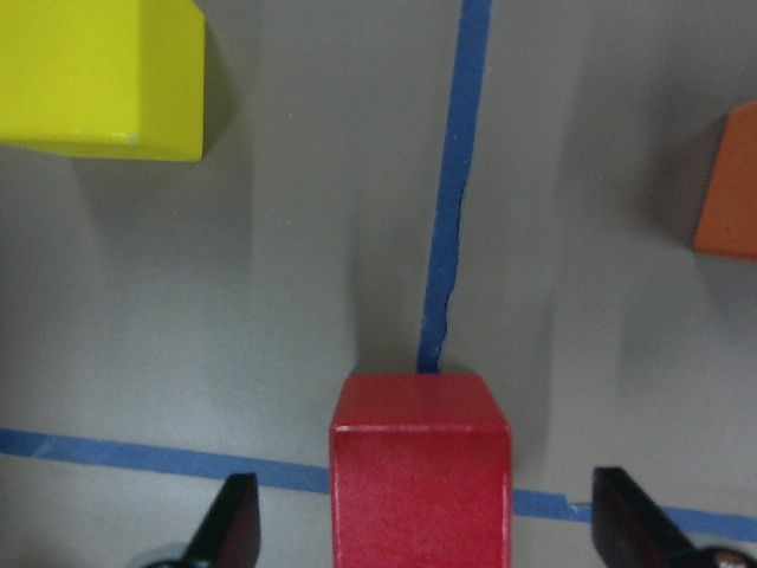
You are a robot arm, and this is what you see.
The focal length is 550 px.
Which direction in the image, down or up, should the yellow block seen at (103, 76) be moved toward the red block seen at (421, 466)?
Down
Which way across the photo must the red block seen at (421, 466) be dragged so that it reaches the yellow block seen at (103, 76)? Answer right or left.
Left
